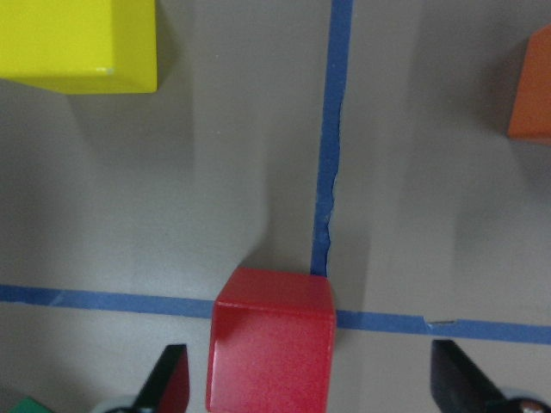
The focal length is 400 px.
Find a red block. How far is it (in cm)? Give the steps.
Position in the image: (272, 331)
Opposite edges: (211, 339), (332, 348)
Size in pixels = sqrt((332 - 211)^2 + (348 - 339)^2) = 121 px
Actual size ≈ 4.8 cm
Depth = focal length * actual size / size in pixels = 400 * 4.8 / 121 = 15.9 cm
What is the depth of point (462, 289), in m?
0.20
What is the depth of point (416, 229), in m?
0.20
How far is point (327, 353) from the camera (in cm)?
15.7
